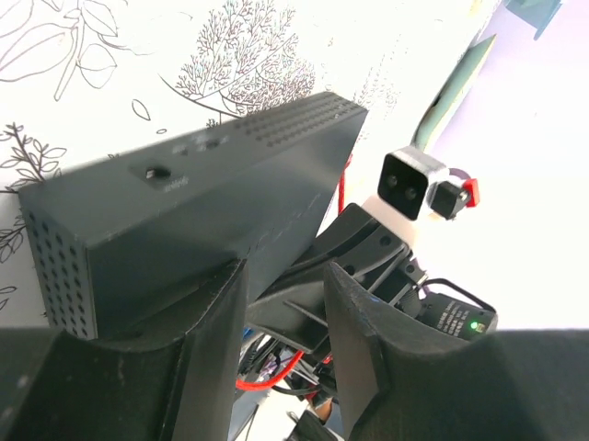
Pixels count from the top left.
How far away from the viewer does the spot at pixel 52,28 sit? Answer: 0.069 metres.
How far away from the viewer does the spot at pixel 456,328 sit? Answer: 0.272 metres.
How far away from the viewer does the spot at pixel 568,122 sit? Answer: 0.615 metres.
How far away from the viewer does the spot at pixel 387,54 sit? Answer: 0.248 metres.
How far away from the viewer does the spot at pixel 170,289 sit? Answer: 0.113 metres.
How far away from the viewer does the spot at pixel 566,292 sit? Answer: 0.665 metres.
